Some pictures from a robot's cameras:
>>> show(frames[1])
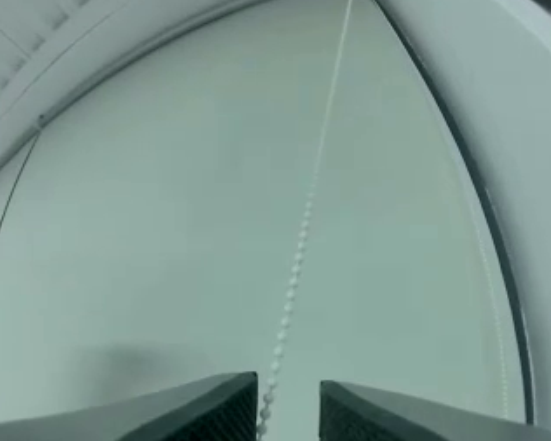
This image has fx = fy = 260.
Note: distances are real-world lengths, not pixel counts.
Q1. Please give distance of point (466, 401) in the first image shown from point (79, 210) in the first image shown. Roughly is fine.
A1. approx 889 millimeters

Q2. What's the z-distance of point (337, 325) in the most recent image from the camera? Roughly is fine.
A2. Depth: 313 millimeters.

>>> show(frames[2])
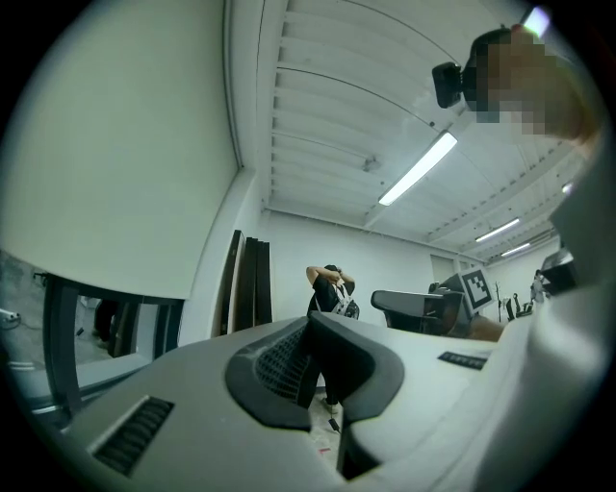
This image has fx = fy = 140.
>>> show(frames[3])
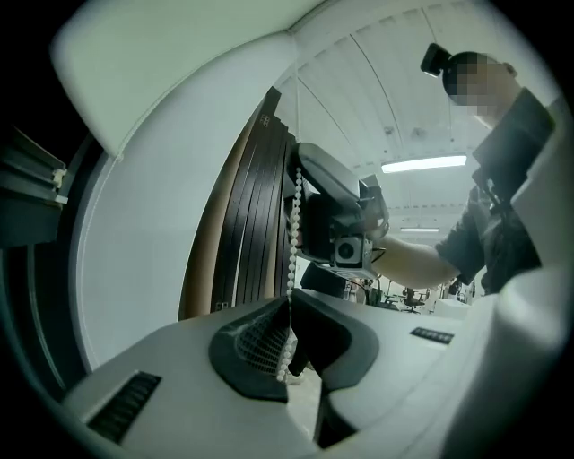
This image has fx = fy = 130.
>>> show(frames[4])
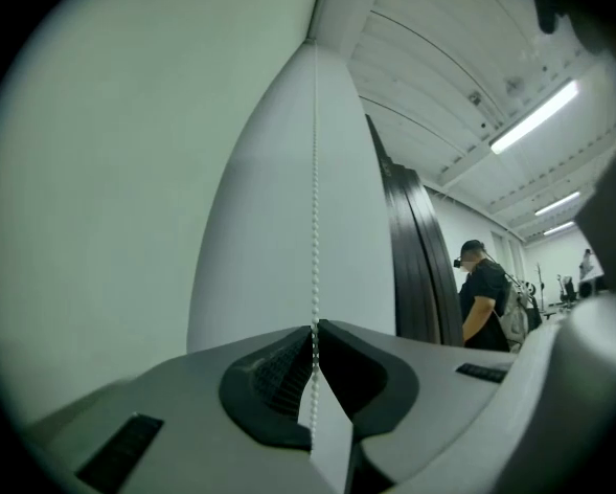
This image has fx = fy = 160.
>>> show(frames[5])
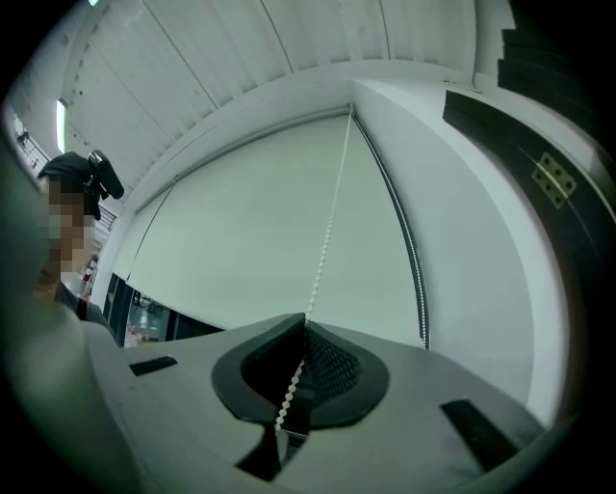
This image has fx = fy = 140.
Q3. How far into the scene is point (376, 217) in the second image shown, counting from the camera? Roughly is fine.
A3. About 2439 millimeters from the camera.

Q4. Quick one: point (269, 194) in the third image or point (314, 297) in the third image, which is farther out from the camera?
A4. Point (269, 194) in the third image is the more distant one.

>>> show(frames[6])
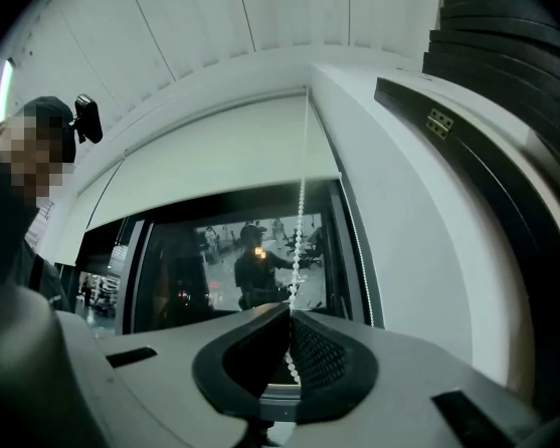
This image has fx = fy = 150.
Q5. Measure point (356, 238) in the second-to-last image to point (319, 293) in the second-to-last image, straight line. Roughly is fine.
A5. About 155 millimeters.

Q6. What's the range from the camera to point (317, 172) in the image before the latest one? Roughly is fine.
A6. Roughly 488 millimeters.

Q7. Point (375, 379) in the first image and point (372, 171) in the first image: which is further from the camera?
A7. The more distant is point (372, 171) in the first image.

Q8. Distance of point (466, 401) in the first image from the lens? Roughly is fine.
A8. Close to 218 millimeters.

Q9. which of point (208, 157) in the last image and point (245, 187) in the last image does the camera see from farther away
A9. Point (208, 157) in the last image is the farther one.

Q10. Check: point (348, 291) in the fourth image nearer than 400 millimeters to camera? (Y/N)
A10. Y

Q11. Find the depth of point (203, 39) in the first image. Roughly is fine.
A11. Estimated at 817 millimeters.

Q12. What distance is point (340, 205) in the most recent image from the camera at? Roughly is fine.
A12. Depth: 477 millimeters.

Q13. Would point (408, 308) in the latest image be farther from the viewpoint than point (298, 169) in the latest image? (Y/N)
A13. N

